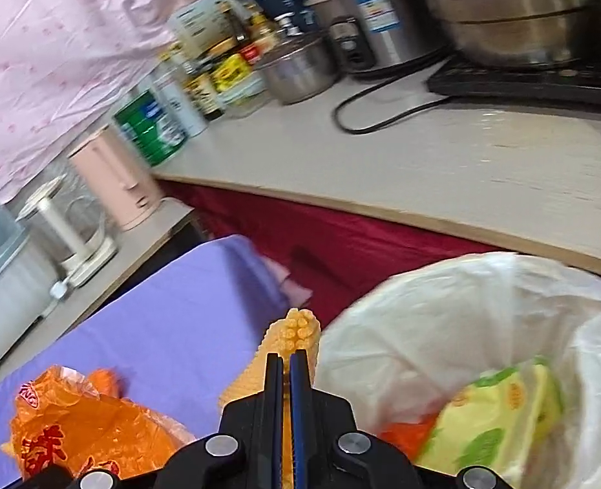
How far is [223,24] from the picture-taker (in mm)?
1112

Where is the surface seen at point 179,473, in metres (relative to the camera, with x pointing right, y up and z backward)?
(-0.023, -0.043, -0.064)

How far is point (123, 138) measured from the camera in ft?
3.16

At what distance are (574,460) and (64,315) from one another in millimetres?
886

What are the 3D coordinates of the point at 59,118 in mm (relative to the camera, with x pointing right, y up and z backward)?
(-641, 348, -902)

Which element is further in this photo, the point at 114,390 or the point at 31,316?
the point at 31,316

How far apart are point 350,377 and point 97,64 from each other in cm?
105.2

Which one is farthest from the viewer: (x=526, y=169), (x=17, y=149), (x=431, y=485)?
(x=17, y=149)

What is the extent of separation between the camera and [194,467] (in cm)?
6.6

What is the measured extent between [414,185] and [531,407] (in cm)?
25.0

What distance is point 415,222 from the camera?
37.8cm

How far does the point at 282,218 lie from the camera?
2.625 ft

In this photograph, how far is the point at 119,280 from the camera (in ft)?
2.46

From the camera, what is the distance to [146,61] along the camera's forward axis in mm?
1052

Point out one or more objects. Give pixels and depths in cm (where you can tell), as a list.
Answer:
- yellow foam net sleeve (292, 344)
- white-lined trash bin (510, 325): 31.6 cm
- counter (478, 195): 34.8 cm
- yellow-green wrapper (497, 415): 27.1 cm

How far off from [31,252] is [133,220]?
264 millimetres

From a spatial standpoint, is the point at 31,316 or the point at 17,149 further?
the point at 17,149

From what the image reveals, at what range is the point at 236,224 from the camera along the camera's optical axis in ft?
3.23
